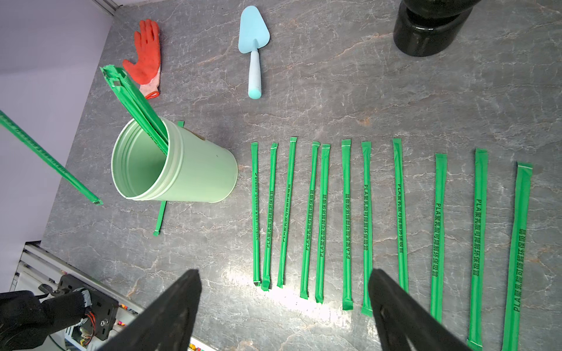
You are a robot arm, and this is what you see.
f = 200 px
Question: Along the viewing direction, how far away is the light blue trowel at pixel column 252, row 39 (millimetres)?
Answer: 417 mm.

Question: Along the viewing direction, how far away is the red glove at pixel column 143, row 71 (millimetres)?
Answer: 516 mm.

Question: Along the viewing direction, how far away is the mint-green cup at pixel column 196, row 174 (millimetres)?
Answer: 292 mm.

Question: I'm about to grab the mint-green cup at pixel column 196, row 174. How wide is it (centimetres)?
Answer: 10.0 cm.

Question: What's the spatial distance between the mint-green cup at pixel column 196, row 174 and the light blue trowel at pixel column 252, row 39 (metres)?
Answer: 0.299 m.

